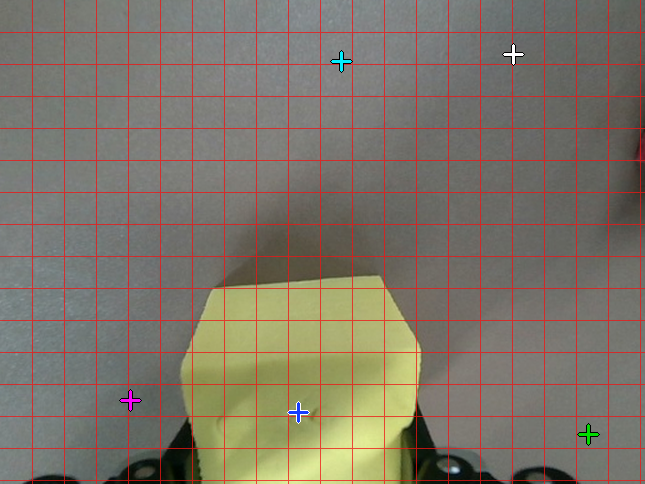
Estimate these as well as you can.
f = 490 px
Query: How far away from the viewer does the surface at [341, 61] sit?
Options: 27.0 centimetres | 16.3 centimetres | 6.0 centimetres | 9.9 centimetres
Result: 16.3 centimetres
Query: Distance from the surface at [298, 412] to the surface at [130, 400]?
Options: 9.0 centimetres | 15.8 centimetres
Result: 9.0 centimetres
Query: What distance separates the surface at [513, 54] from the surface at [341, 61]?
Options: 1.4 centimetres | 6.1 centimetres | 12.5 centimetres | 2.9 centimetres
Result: 6.1 centimetres
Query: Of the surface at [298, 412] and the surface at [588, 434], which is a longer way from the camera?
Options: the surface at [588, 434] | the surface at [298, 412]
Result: the surface at [588, 434]
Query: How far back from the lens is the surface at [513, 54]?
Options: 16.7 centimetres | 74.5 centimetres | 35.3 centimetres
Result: 16.7 centimetres
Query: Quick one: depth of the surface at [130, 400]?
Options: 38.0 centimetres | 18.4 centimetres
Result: 18.4 centimetres
